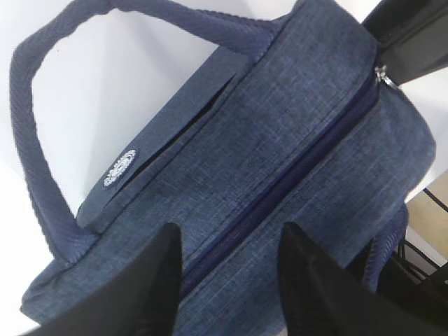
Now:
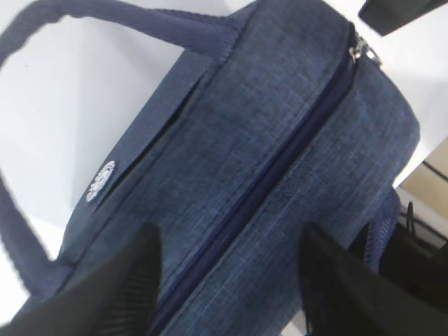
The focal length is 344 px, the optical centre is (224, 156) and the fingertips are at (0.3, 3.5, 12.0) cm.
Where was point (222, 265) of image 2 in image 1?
[234, 257]
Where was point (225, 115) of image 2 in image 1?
[254, 111]
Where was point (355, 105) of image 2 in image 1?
[379, 118]
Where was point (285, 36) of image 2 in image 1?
[318, 43]
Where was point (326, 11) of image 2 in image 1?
[357, 27]
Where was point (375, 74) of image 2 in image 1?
[397, 94]
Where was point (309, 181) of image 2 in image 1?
[328, 187]
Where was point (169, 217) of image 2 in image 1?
[190, 202]
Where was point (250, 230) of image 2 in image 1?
[265, 227]
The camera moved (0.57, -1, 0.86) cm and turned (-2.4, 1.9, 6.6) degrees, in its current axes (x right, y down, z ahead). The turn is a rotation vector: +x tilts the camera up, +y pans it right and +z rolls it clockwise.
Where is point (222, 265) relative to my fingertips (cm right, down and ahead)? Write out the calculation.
Same point in image 1: (234, 257)
Lens distortion: small
With the camera's turn undone = (234, 257) rotated by (2.4, -1.9, -6.6) degrees = (233, 240)
Shift in y = 240 - 265 = -25 px
Pixels from centre = 240 - 156 = 84 px
Depth = (focal length · move down - pixels from centre · move ahead) / shift = (344 · (-1) - 84 · 0.86) / (-25) = (-344 - 72.24) / (-25) = -416.24 / (-25) = 16.6 cm
Right of the camera = (x - centre x) · depth / focal length = (222 - 224) · 16.6 / 344 = -0.1 cm
Down from the camera = (y - centre y) · depth / focal length = (265 - 156) · 16.6 / 344 = 5.3 cm
Offset = (right, down, depth) - fingertips = (-0.1, 5.3, 16.6) - (0.3, 3.5, 12.0) = (-0.4, 1.8, 4.6) cm
Is that point where the fingertips would close? no
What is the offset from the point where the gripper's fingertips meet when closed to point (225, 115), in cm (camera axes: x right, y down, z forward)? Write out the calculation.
Same point in image 1: (254, 111)
Lens distortion: small
With the camera's turn undone = (254, 111) rotated by (2.4, -1.9, -6.6) degrees = (236, 94)
Shift in y = 94 - 115 = -21 px
Pixels from centre = 94 - 156 = -62 px
Depth = (focal length · move down - pixels from centre · move ahead) / shift = (344 · (-1) - (-62) · 0.86) / (-21) = (-344 - (-53.32)) / (-21) = -290.68 / (-21) = 13.8 cm
Right of the camera = (x - centre x) · depth / focal length = (225 - 224) · 13.8 / 344 = 0.0 cm
Down from the camera = (y - centre y) · depth / focal length = (115 - 156) · 13.8 / 344 = -1.6 cm
Offset = (right, down, depth) - fingertips = (0.0, -1.6, 13.8) - (0.3, 3.5, 12.0) = (-0.3, -5.1, 1.8) cm
Is that point where the fingertips would close? no
